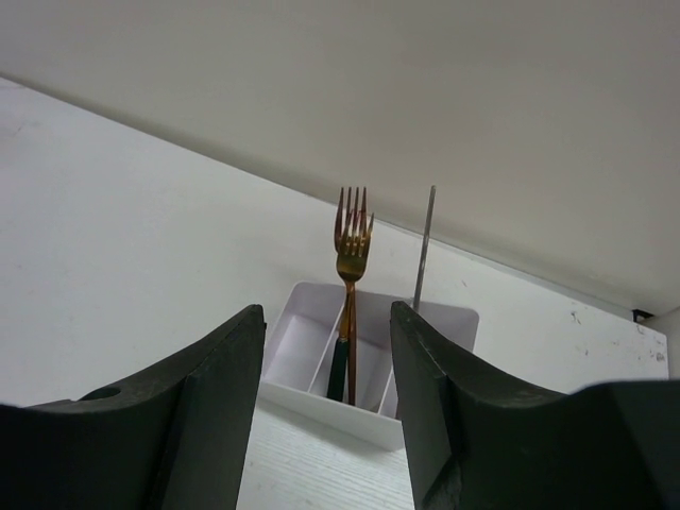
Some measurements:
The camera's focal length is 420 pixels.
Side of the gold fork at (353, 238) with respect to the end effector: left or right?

Right, no doubt.

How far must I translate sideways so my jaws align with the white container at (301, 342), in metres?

From here, 0.034 m left.

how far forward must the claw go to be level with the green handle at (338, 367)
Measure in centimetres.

Roughly 7.5 cm ahead of the tips.

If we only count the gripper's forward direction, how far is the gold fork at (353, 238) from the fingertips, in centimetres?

That'd be 14.1 cm.

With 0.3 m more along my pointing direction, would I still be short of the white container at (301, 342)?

No.

